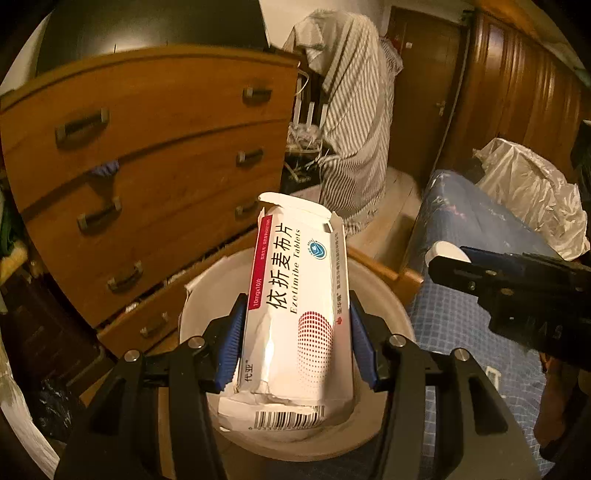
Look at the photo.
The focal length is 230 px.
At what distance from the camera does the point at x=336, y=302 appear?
Around 109mm
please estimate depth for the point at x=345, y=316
Around 103mm
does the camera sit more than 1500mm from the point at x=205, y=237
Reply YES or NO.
NO
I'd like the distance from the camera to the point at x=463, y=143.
Around 1459mm
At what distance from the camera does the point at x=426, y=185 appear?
Around 2244mm
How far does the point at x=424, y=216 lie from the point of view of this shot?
Around 665mm
